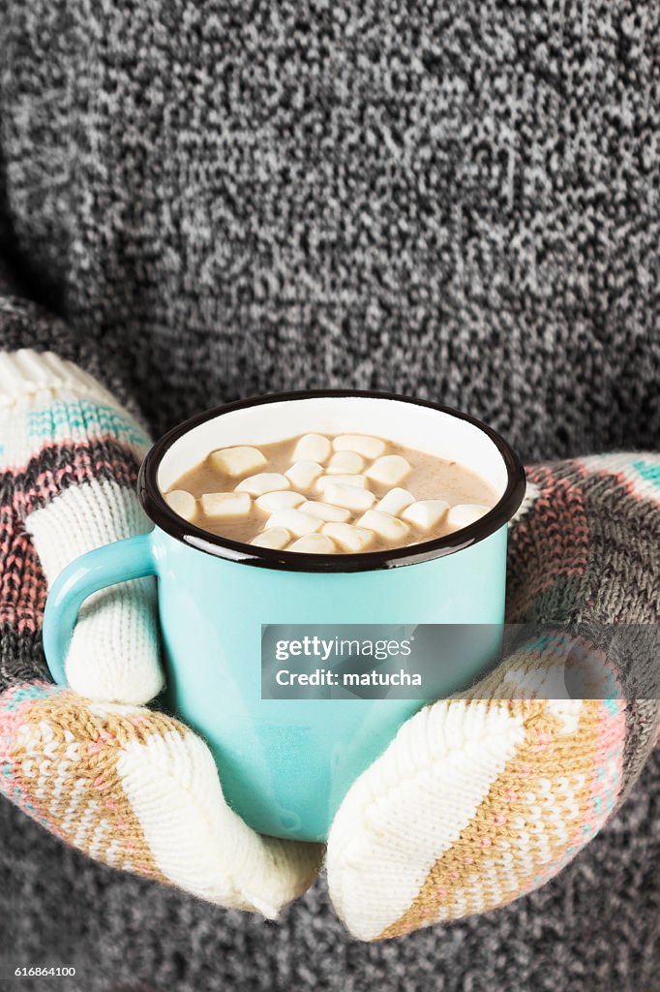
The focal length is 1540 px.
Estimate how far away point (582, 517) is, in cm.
43.3
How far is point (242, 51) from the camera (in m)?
0.49
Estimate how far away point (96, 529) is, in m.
0.42
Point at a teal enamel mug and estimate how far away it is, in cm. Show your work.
Location: (297, 592)
Edge pixels: (191, 724), (460, 414)
Size in pixels = √((460 − 191)² + (724 − 414)²) = 410 px
True size ≈ 9.7 cm
Distance = focal length × true size ÷ size in pixels = 1540 × 9.7 ÷ 410 = 36.4 cm
